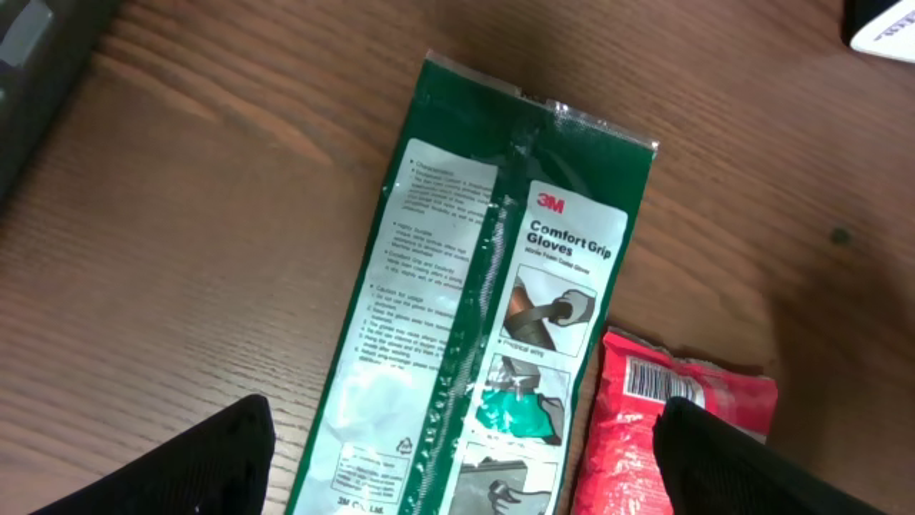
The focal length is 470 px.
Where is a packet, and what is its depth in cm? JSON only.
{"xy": [512, 188], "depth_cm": 24.9}
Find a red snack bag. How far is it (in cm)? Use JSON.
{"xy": [644, 378], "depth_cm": 24.4}
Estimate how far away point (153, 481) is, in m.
0.062
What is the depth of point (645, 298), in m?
0.274
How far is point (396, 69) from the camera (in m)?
0.254
